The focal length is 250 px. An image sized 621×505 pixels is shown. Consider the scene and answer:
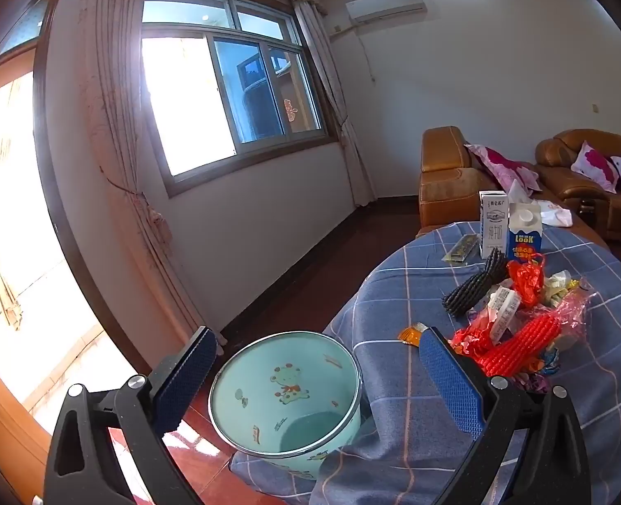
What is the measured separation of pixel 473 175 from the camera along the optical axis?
1067 mm

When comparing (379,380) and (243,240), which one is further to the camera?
(243,240)

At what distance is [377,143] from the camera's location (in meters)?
2.492

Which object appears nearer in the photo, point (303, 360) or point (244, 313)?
point (303, 360)

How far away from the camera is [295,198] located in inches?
73.76

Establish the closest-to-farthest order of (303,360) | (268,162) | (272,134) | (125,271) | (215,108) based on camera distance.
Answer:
1. (303,360)
2. (125,271)
3. (215,108)
4. (268,162)
5. (272,134)

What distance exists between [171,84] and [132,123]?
1.617ft

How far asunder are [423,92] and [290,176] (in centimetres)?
167.9

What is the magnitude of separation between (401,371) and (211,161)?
1.383 m

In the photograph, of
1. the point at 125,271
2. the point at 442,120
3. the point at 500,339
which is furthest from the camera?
the point at 442,120

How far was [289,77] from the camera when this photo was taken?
76.75 inches

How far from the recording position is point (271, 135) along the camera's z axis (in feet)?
5.796

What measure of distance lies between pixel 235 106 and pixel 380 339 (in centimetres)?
170.1

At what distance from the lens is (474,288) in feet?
0.979

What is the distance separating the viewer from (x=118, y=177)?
757mm

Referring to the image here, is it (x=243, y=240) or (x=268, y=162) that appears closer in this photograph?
(x=243, y=240)

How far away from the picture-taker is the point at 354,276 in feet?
5.675

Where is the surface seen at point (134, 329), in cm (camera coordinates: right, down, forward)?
(-77.8, 33.0, 88.1)

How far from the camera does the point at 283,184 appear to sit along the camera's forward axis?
5.796 feet

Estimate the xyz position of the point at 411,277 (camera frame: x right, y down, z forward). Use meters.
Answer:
(0.183, 0.045, 0.436)

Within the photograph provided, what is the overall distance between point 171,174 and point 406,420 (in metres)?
1.267

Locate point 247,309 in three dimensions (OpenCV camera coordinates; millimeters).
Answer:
(-382, 345, 1480)

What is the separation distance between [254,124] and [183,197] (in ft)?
2.774
